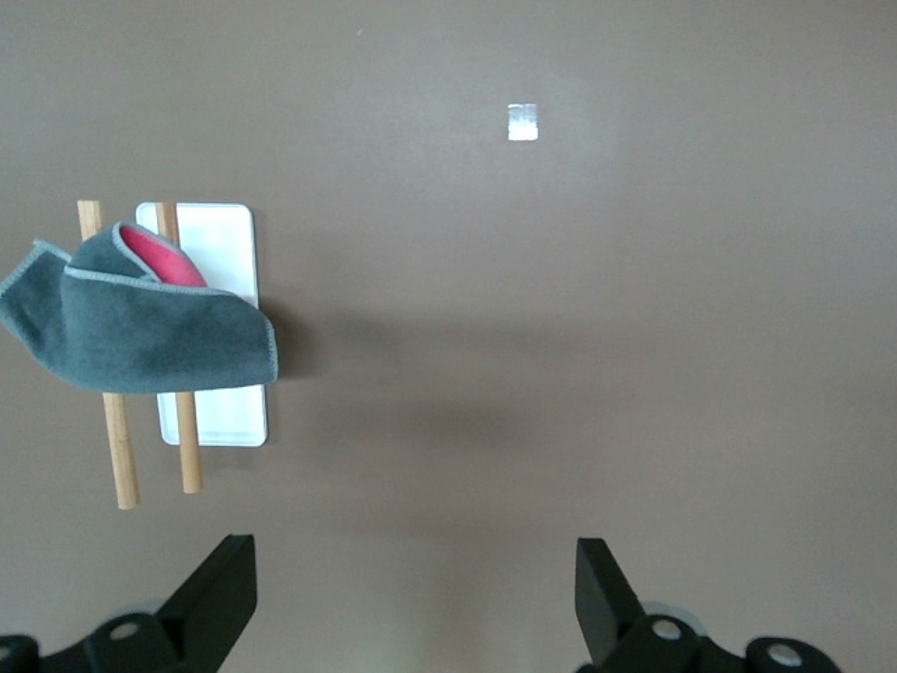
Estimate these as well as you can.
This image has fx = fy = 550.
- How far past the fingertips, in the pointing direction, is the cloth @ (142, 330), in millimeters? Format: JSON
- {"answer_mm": 237}
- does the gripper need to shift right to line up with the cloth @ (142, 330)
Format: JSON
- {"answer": false}
